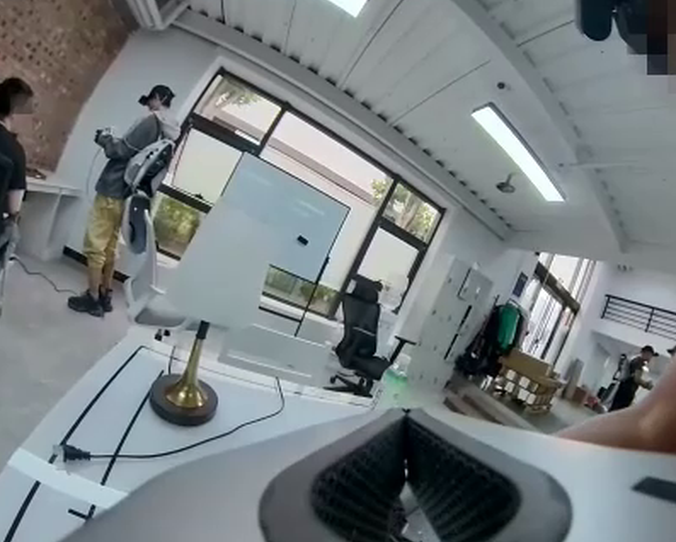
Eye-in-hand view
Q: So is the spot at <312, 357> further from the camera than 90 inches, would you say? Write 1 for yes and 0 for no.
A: 0
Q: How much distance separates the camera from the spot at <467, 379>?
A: around 3.516 metres
